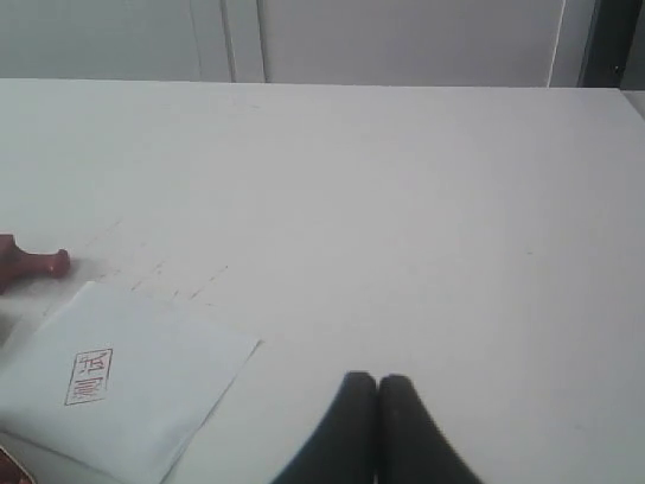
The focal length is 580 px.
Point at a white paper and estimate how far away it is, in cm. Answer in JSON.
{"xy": [114, 384], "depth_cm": 33.2}
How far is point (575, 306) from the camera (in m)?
0.374
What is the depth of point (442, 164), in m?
0.529
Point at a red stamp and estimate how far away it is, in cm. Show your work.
Position in the image: (88, 384)
Edge pixels: (71, 374), (107, 380)
Apparent size = sqrt((107 - 71)^2 + (380 - 374)^2) = 36 px
True size ≈ 2.2 cm
Distance = focal length * true size / apparent size = 580 * 2.2 / 36 = 35.4 cm
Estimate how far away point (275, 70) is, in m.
0.870
